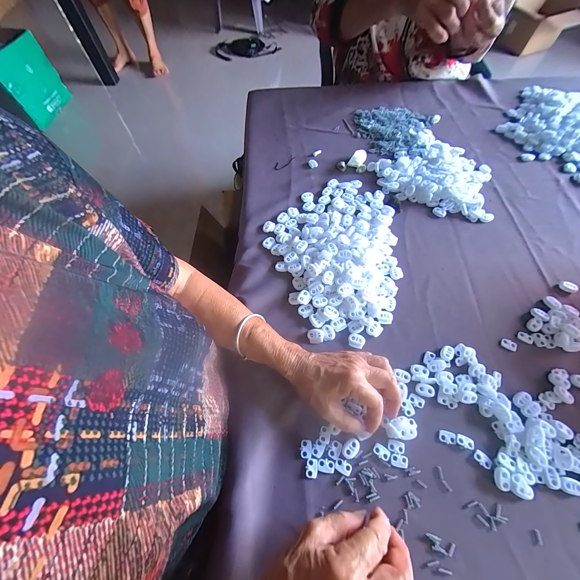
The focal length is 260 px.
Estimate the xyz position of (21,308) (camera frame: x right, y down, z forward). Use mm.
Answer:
(-140, 10, 135)

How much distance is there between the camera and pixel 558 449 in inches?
11.34

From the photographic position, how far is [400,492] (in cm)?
28.1

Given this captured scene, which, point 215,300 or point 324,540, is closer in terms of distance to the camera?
point 324,540

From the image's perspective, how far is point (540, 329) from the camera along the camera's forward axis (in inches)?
13.86

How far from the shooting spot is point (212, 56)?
181.3 cm

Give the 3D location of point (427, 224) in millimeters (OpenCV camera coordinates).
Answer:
(237, -113, 444)

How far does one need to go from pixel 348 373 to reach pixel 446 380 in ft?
0.459

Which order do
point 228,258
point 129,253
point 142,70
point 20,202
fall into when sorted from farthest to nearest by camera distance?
point 142,70 → point 228,258 → point 129,253 → point 20,202

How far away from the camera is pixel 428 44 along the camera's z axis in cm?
53.7

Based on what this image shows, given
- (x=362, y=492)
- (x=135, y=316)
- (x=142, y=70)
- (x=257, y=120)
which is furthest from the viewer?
(x=142, y=70)

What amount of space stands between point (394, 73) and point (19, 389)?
2.709ft

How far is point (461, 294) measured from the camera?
0.385 m

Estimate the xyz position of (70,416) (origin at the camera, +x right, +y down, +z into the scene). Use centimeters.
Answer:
(-12.4, 7.1, 14.6)

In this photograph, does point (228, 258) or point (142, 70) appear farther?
point (142, 70)

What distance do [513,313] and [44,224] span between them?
0.523 meters

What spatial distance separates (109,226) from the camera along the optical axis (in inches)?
8.51

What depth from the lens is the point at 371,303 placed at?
369mm

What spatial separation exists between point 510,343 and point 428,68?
2.187ft

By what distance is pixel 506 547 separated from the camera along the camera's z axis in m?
0.257

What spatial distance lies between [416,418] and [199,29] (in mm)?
2729

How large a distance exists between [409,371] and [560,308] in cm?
23.6

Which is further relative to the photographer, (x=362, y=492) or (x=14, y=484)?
(x=362, y=492)
